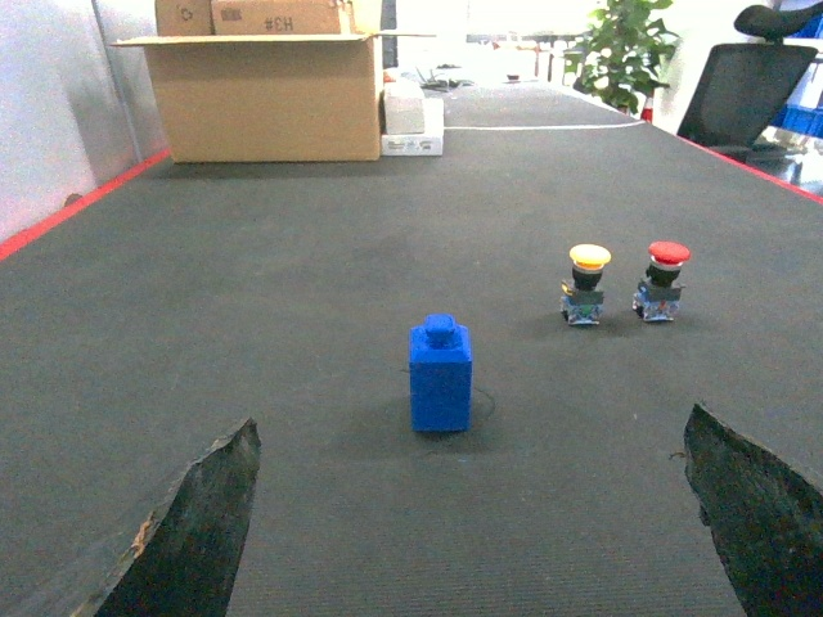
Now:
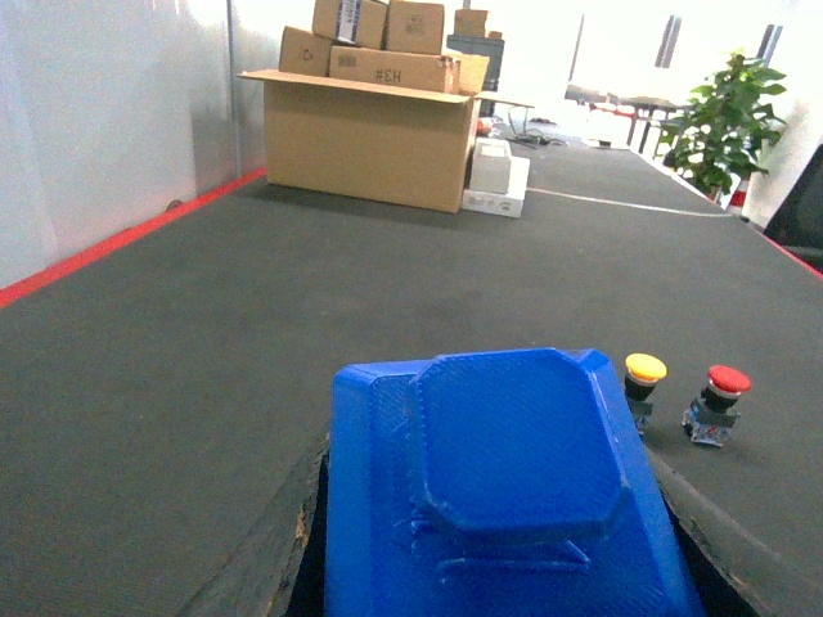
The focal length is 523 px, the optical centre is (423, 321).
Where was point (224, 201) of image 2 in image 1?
[128, 187]
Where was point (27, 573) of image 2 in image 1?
out of view
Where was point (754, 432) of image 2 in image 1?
[700, 303]
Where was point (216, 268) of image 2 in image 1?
[133, 251]
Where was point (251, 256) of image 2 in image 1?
[169, 234]
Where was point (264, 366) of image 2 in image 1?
[204, 334]
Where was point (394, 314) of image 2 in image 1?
[331, 262]
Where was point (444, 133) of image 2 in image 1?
[349, 76]
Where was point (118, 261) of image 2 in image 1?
[19, 263]
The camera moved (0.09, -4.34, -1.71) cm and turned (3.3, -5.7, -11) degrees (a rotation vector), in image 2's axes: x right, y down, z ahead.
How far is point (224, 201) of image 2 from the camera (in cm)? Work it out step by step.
Same point in image 1: (128, 187)
Lens distortion: small
Without the rotation = (128, 187) rotated by (-3.3, 5.7, 11) degrees = (222, 178)
Parallax in y = 178 − 201 = -23 px
Pixels from centre = 178 − 321 = -143 px
Depth = (focal length × move down − pixels from centre × move ahead) ÷ parallax = (523 × (-4.34) − (-143) × (-1.71)) ÷ (-23) = (-2269.82 − 244.53) ÷ (-23) = -2514.35 ÷ (-23) = 109.3 cm
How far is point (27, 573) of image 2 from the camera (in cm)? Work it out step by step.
Same point in image 1: out of view, so can't triangulate
Estimated depth ≈ 34.5 cm
